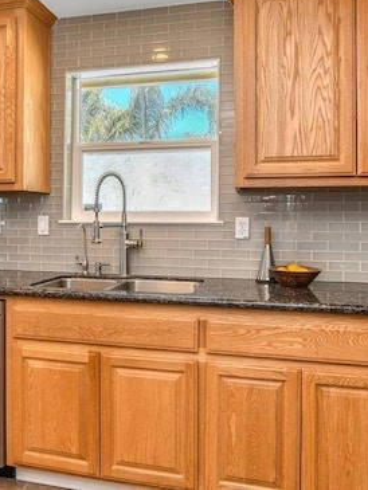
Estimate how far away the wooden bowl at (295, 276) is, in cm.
226.4
